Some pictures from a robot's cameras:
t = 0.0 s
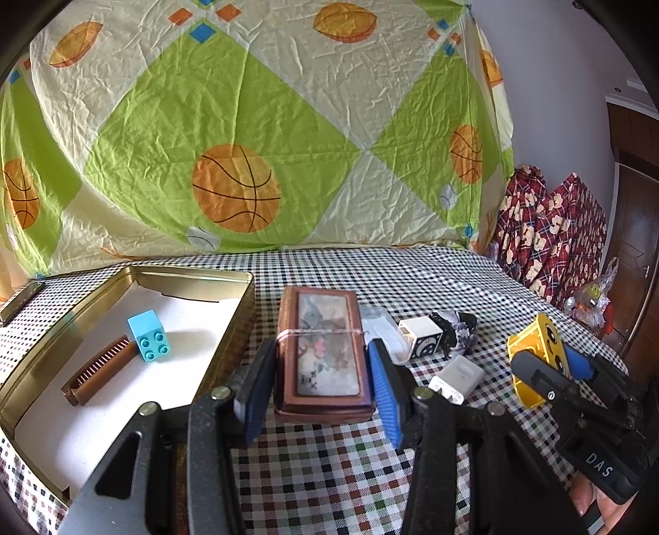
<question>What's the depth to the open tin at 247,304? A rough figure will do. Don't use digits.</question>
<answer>Twenty-five centimetres.</answer>
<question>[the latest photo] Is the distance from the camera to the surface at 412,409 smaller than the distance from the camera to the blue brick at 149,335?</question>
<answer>Yes.</answer>
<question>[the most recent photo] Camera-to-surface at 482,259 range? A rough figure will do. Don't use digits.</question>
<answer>Fifty-two centimetres.</answer>
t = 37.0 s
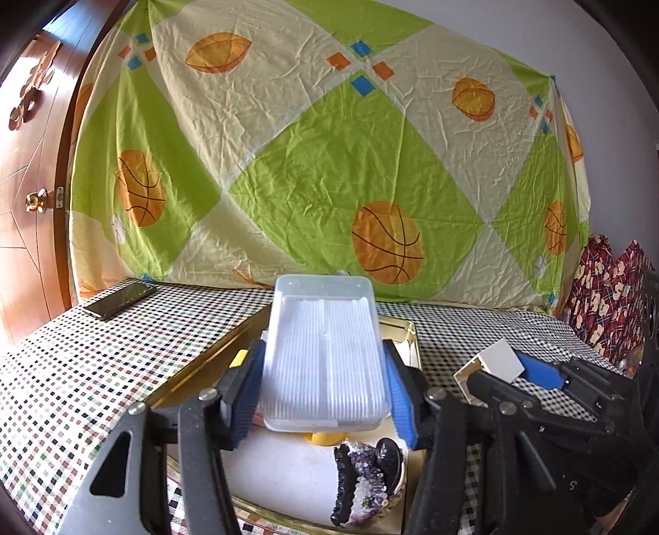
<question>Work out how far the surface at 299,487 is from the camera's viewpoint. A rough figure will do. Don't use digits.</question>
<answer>Thirteen centimetres.</answer>
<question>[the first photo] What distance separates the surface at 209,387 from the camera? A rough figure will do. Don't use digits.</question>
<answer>Fourteen centimetres.</answer>
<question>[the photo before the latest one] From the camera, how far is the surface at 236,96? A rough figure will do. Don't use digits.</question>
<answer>Thirty-two centimetres.</answer>
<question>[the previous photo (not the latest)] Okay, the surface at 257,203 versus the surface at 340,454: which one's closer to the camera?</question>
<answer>The surface at 340,454.</answer>
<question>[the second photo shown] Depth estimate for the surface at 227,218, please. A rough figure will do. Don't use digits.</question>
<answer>Forty-five centimetres.</answer>
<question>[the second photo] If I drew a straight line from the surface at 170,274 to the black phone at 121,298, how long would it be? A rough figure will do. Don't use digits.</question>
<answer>Twelve centimetres.</answer>
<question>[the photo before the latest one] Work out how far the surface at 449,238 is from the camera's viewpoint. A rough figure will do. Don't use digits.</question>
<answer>Fifty-nine centimetres.</answer>
